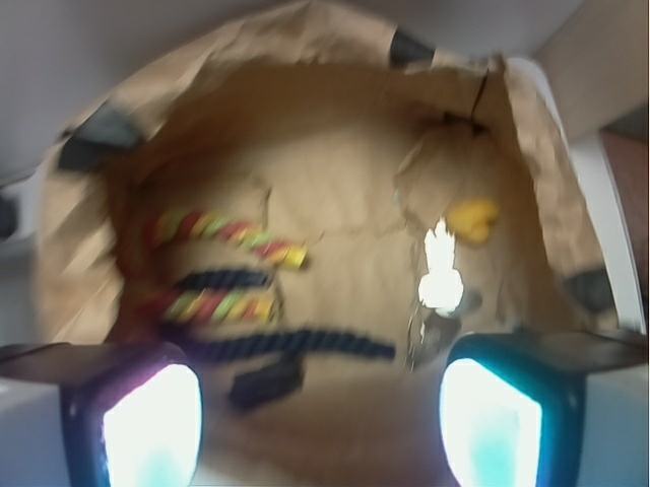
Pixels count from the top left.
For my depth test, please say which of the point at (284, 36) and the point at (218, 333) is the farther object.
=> The point at (218, 333)
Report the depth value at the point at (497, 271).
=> 23.4 cm
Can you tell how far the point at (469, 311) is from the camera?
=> 23.4 cm
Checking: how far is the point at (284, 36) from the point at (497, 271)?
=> 20.4 cm
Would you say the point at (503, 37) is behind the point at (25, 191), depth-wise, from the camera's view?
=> No
